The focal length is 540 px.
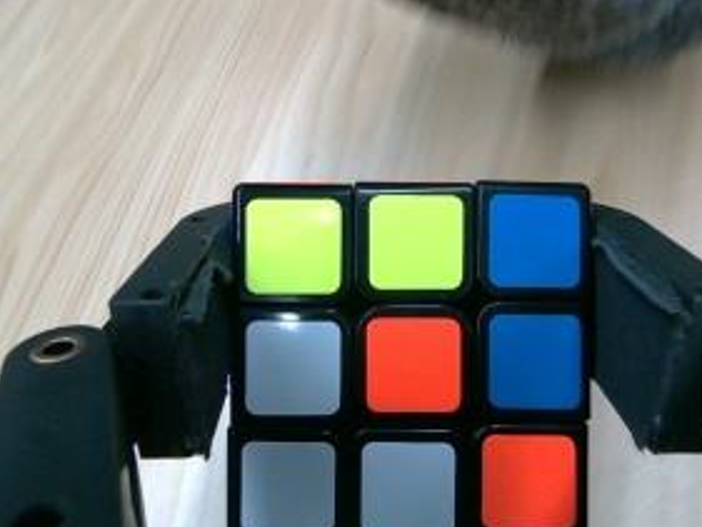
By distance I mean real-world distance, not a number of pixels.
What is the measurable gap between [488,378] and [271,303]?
3.9 cm

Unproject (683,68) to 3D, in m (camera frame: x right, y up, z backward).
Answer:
(0.129, 0.076, -0.203)

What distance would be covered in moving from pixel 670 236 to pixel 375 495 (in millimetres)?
143

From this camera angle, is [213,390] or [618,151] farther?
[618,151]

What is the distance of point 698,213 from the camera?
0.18m

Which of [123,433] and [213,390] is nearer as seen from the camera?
[123,433]

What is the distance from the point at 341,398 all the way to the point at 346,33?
0.21 meters

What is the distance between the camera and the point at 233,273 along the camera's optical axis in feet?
0.31

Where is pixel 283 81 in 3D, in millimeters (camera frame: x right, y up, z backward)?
(-31, 84, -251)

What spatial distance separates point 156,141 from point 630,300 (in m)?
0.23

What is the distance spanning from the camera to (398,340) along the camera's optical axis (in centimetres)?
9.1

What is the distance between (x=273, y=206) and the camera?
0.10 m

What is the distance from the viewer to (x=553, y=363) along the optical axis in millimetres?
89

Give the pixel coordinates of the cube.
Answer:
(413, 360)

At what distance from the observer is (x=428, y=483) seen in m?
0.09

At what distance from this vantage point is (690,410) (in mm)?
75

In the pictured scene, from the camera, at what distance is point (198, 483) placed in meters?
0.18

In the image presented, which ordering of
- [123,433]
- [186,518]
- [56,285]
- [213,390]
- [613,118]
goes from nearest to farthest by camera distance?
[123,433], [213,390], [186,518], [613,118], [56,285]
